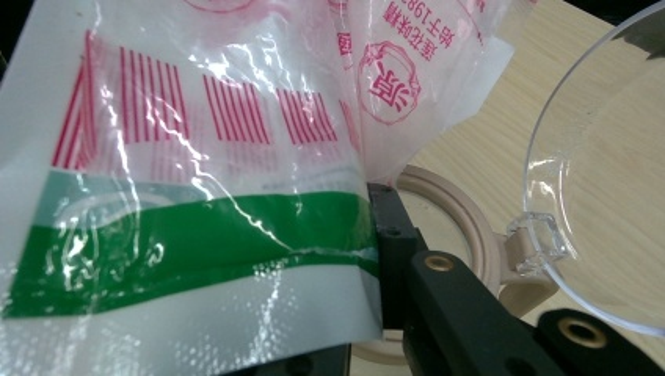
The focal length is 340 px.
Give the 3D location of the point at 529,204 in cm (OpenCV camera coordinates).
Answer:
(7.1, 0.6, 12.2)

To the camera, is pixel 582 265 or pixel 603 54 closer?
pixel 603 54

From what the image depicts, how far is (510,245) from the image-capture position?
0.129m

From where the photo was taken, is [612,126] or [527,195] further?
[612,126]

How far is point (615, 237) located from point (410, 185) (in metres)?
0.187

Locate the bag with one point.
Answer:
(195, 235)

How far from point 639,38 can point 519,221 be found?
6.4 cm

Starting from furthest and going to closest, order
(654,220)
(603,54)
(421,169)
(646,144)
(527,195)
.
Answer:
(646,144), (654,220), (421,169), (527,195), (603,54)

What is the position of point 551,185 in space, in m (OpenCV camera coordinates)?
(0.078, -0.001, 0.120)

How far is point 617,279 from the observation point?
0.712 feet

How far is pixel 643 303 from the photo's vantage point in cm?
20.8

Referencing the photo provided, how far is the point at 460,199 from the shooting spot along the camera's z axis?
14.1 cm

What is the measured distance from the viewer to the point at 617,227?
0.238m

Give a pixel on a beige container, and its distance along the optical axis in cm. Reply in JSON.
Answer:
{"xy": [455, 204], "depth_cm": 14.1}

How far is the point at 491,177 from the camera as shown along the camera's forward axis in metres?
0.264

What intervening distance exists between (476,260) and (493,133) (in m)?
0.197

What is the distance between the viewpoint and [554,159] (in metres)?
0.119

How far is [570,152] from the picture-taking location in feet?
0.387

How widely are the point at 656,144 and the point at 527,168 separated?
26.1 centimetres
